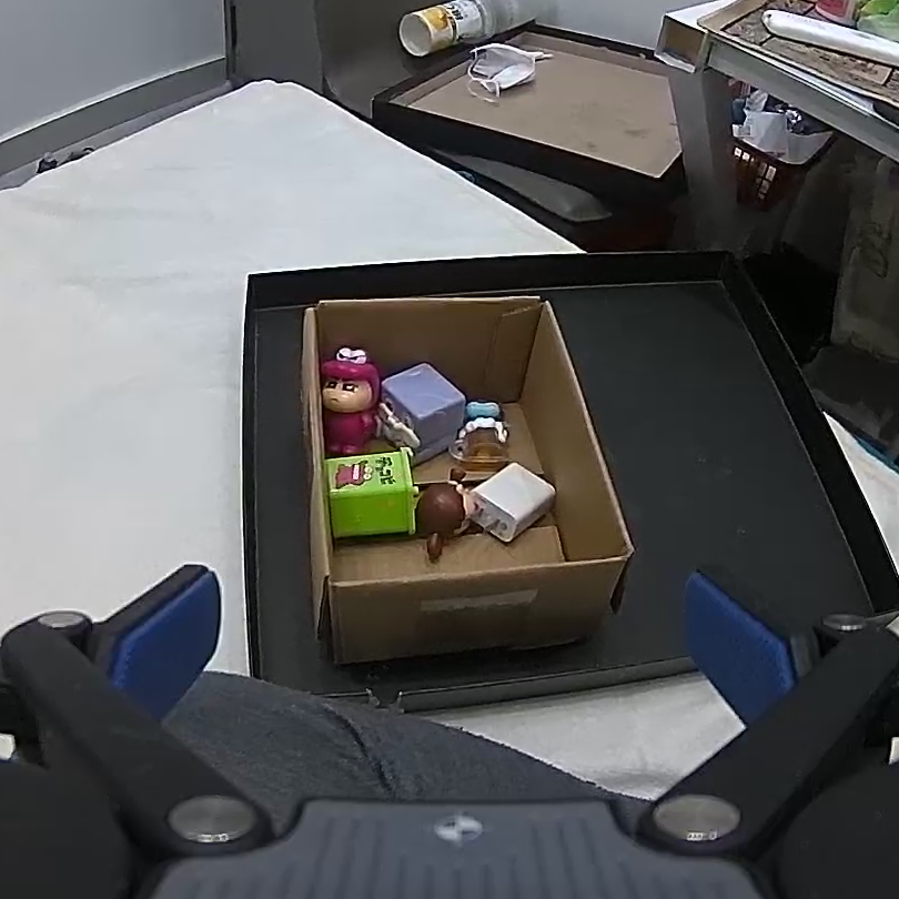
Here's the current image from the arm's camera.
Any pink-haired figurine in view? -> Yes.
Where in the image do you see a green box, and how far from the camera (in mm)? -> [371, 492], 465 mm
